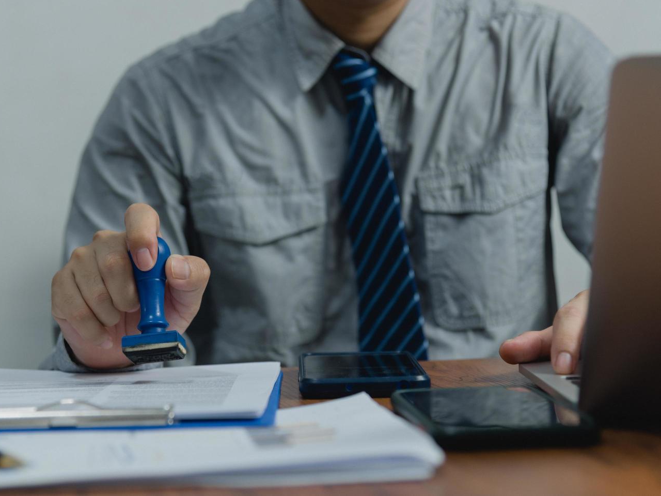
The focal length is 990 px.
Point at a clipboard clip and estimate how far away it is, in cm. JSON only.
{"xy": [62, 416], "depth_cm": 55.9}
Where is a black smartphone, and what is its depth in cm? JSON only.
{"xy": [495, 417], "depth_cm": 56.3}
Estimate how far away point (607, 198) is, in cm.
51.9
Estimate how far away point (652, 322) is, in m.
0.53
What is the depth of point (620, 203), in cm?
51.7
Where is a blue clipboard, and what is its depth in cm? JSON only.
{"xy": [188, 422], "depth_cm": 56.4}
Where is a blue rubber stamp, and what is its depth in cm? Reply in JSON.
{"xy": [153, 316], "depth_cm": 68.4}
